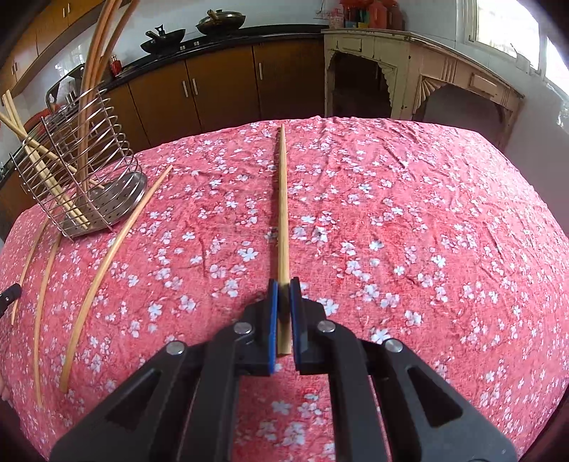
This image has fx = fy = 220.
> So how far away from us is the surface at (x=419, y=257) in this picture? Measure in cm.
13.3 centimeters
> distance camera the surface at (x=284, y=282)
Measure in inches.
4.9 inches
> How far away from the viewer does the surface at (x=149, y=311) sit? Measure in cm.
11.8 centimeters
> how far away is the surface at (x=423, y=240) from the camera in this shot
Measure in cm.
14.2 centimeters
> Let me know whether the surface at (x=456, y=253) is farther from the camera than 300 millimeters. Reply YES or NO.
NO
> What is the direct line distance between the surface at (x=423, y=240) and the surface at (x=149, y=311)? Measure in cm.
20.1 centimeters
